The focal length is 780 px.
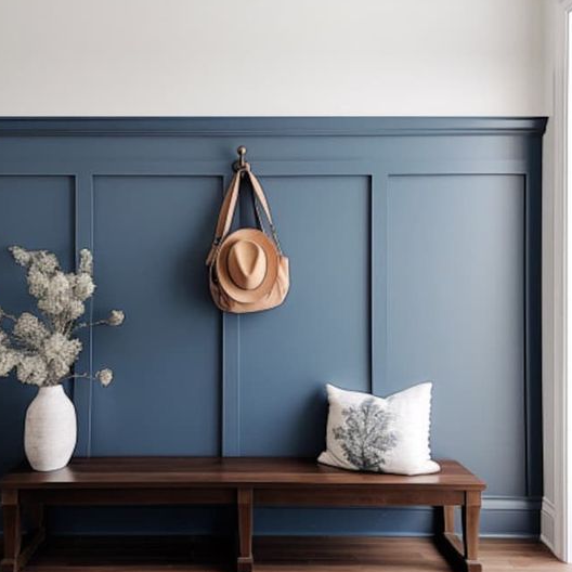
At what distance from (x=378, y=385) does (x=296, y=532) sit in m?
0.74

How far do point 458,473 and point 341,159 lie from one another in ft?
4.58

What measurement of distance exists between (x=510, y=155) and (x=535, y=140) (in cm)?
13

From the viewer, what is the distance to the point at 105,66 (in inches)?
132

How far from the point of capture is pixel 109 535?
3413 millimetres

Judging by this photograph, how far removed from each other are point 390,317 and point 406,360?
7.8 inches

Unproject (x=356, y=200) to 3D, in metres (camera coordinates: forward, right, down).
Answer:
(3.44, 0.31, -0.38)

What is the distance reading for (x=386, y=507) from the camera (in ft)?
11.2

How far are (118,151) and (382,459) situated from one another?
1.72 metres

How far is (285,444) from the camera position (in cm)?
344

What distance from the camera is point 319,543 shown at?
338cm

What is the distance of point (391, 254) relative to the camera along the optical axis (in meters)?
3.46

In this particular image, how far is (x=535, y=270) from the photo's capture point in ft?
11.4

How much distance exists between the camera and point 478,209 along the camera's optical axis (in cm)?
347

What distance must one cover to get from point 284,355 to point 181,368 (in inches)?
18.0

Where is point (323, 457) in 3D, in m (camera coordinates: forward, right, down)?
(3.30, 0.15, 0.72)

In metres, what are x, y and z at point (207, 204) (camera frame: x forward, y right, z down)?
(3.41, -0.35, -0.36)

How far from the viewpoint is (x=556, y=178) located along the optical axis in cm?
332
